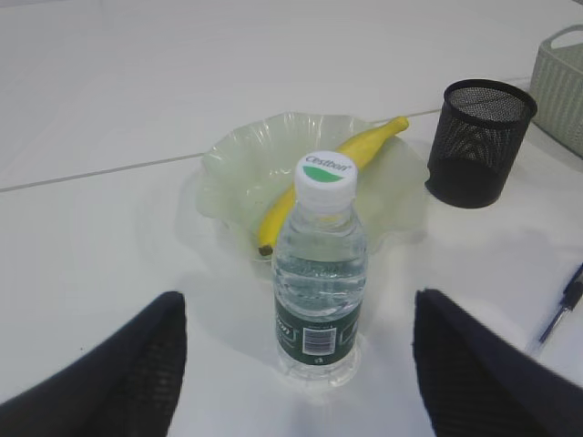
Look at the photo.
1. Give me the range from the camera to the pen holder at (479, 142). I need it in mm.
414mm
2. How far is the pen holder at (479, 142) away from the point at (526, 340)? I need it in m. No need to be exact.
0.17m
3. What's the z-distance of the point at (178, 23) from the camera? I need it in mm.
819mm
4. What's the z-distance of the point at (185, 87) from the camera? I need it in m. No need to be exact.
0.65m
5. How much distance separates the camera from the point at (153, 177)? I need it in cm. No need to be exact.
50cm
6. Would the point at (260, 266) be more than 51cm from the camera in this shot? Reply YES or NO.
NO
